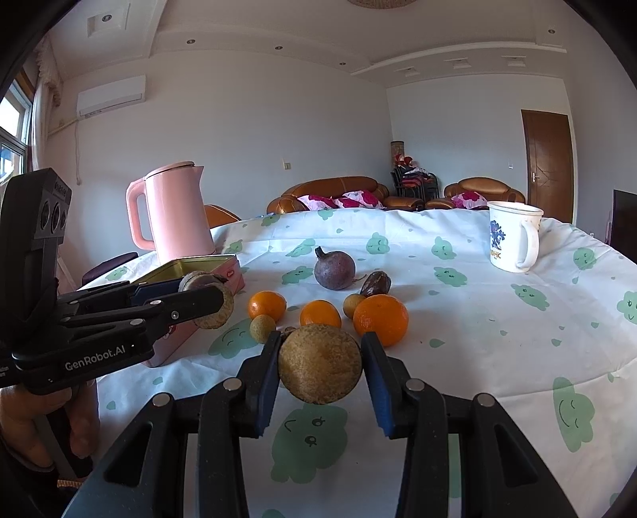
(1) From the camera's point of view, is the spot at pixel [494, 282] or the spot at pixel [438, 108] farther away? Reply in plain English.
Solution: Looks like the spot at pixel [438, 108].
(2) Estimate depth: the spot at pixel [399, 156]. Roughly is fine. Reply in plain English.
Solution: Roughly 4.0m from the viewpoint.
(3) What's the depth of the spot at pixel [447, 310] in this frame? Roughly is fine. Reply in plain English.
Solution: Its depth is about 0.2m.
